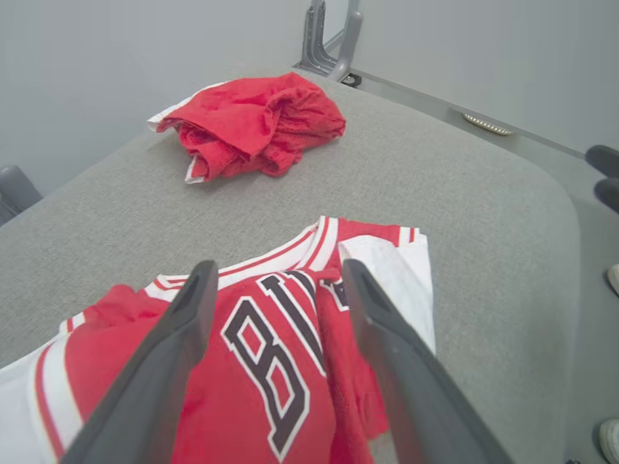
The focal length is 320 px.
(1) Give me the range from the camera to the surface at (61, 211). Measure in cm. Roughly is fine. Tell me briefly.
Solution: The camera is separated from the surface at (61, 211) by 27 centimeters.
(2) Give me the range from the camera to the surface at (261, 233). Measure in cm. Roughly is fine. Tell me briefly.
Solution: The camera is separated from the surface at (261, 233) by 28 centimeters.
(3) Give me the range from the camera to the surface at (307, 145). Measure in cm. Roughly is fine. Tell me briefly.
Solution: The camera is separated from the surface at (307, 145) by 34 centimeters.
